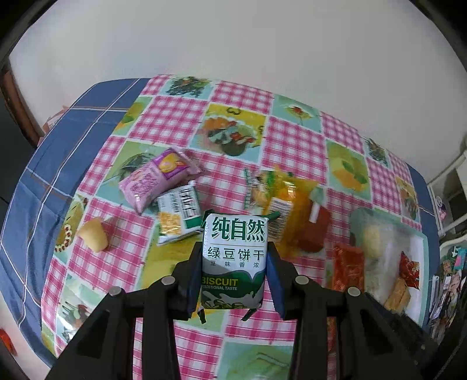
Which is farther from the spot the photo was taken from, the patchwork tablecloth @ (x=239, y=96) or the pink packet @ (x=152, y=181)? patchwork tablecloth
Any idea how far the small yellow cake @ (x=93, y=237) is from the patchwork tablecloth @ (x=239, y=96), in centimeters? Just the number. 35.8
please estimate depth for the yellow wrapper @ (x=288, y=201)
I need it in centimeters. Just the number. 19.6
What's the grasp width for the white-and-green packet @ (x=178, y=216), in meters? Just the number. 0.052
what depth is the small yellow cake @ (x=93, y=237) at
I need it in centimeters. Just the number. 17.3
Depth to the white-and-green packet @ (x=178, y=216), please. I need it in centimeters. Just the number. 20.2
